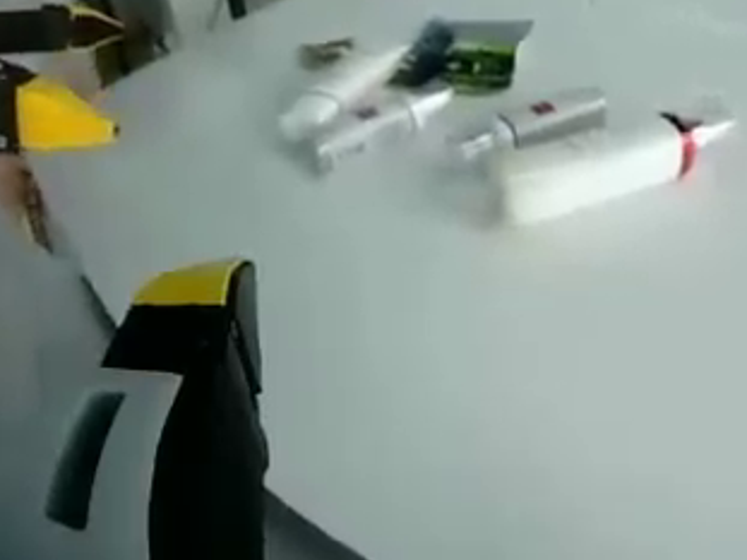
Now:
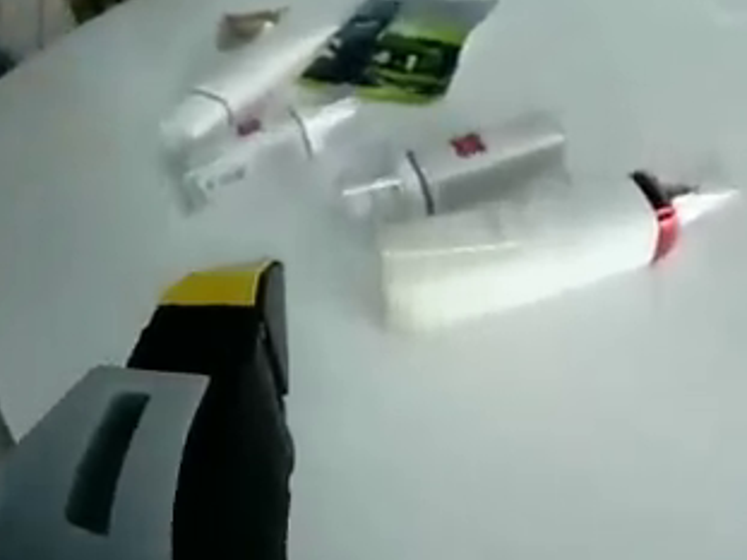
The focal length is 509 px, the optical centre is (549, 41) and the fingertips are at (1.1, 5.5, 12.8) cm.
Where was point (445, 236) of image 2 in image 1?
[538, 158]
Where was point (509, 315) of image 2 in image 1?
[582, 212]
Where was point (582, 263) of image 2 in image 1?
[631, 175]
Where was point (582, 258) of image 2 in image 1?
[631, 172]
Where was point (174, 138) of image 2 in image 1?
[296, 127]
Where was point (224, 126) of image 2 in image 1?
[340, 114]
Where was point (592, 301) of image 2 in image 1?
[641, 203]
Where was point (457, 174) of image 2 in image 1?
[534, 127]
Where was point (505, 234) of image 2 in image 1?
[580, 151]
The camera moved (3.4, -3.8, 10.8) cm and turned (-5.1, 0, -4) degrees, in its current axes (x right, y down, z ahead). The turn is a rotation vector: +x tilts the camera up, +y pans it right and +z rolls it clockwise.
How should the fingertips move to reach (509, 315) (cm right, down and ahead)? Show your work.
Same point in image 1: (582, 212)
Lens distortion: too large to triangulate
Depth by eye ≈ 19.9 cm
Right of the camera ≈ -1.7 cm
Down from the camera ≈ 11.9 cm
From the fingertips = (right, down, depth) - fingertips = (-1.7, 11.9, 19.9) - (1.1, 5.5, 12.8) = (-2.8, 6.4, 7.1) cm
Between the fingers? no
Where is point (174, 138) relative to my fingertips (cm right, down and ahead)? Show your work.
Same point in image 1: (296, 127)
Lens distortion: too large to triangulate
Depth by eye ≈ 24.4 cm
Right of the camera ≈ -22.8 cm
Down from the camera ≈ 5.9 cm
From the fingertips = (right, down, depth) - fingertips = (-22.8, 5.9, 24.4) - (1.1, 5.5, 12.8) = (-23.9, 0.4, 11.6) cm
Between the fingers? no
